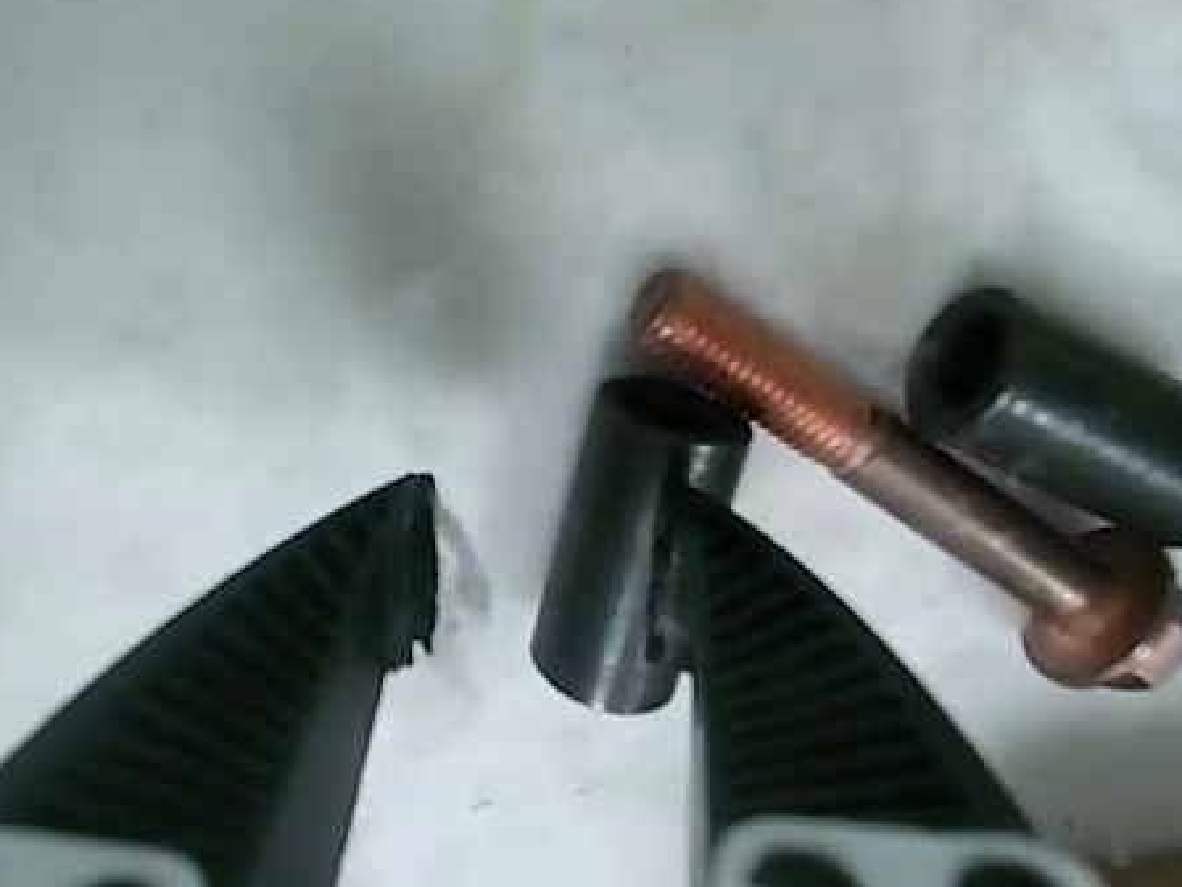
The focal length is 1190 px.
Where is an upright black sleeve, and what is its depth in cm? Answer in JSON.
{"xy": [634, 542], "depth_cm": 13.1}
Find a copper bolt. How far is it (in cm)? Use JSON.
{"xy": [901, 481], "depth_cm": 13.4}
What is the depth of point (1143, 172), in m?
0.13
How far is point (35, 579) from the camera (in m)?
0.14
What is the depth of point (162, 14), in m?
0.12
